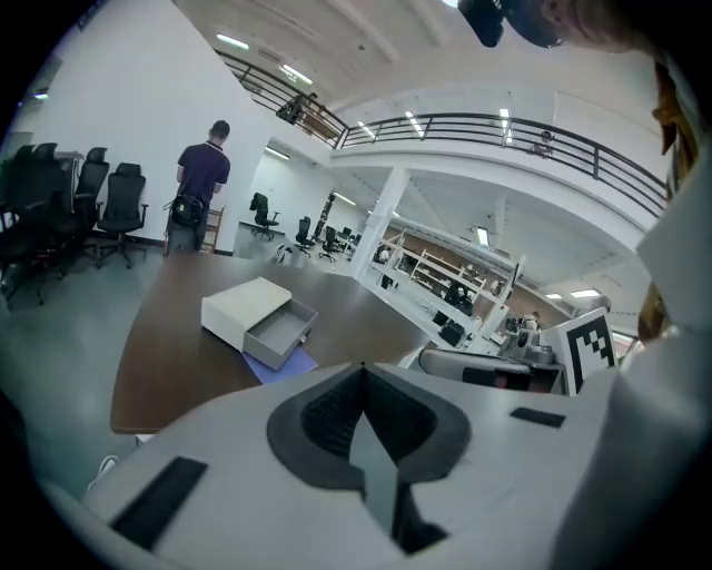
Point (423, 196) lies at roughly 3.90 m from the camera.
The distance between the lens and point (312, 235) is 6.06 m.
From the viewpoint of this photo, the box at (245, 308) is 0.38 m away.
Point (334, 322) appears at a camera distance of 0.67 m.
